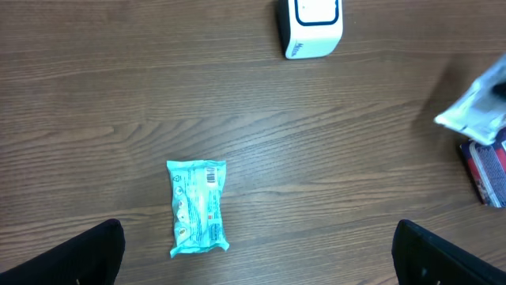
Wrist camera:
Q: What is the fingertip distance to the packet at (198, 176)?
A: 28.3 centimetres
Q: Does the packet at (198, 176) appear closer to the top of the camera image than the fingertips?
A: yes
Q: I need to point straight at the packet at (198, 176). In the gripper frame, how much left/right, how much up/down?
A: 8.1 centimetres to the left, then 13.2 centimetres down
